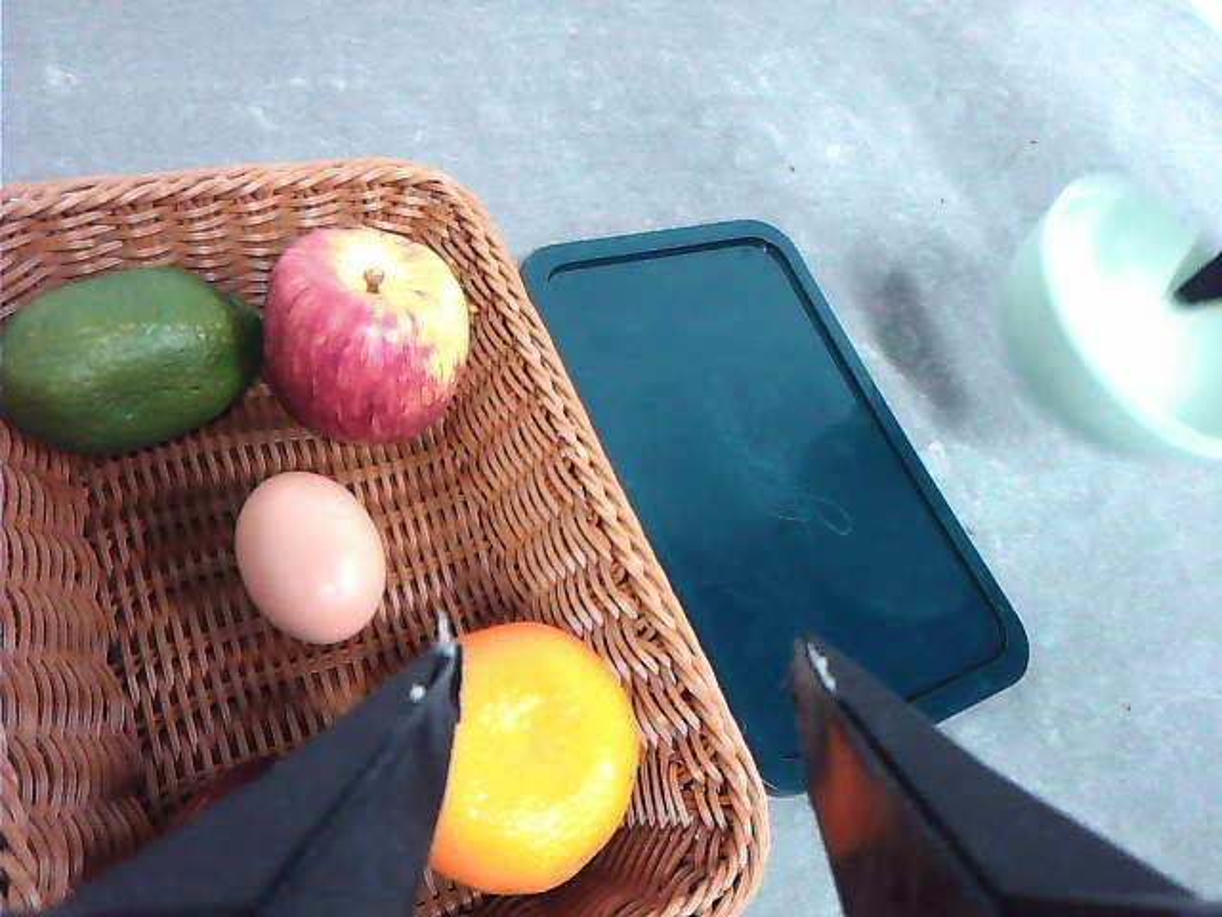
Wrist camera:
> Picture a shutter sliding up over the image from the bottom. Which gets covered first: the red apple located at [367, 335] or the tan egg located at [312, 554]?
the tan egg
> Ranking the objects by how close they appear to the image's bottom edge, closest first, does the tan egg located at [312, 554] rank above the red apple?
yes
> After mirroring the image horizontally, which of the two has the smaller x coordinate, the red apple or the green fruit located at [121, 362]?
the red apple
> Which edge of the photo, right or left, is the tan egg located at [312, 554] farther from?
right
> A bar sliding in from the left side of the image would reach which one last, the tan egg located at [312, 554] or the green fruit located at [121, 362]?
the tan egg
> If I flick the brown wicker basket located at [146, 679] sideways toward whichever left-or-right border of the image is closest, does it go left or right?
left
